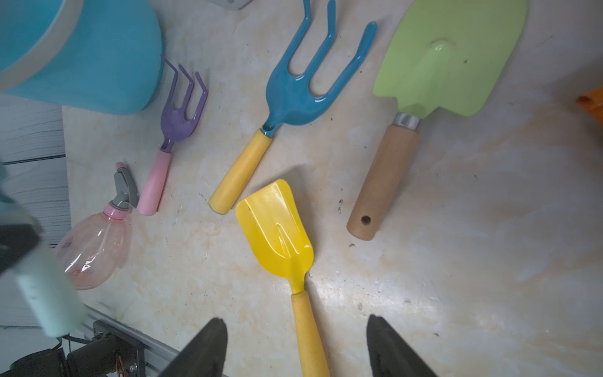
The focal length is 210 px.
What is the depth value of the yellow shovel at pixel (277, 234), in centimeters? 20.7 cm
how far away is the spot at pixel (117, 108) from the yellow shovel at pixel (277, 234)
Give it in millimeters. 283 mm
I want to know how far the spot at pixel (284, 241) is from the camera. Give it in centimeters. 20.5 cm
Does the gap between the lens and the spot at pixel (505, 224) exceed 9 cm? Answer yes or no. yes
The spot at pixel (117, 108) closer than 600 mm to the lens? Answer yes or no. yes
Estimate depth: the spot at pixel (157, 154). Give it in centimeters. 30.1 cm
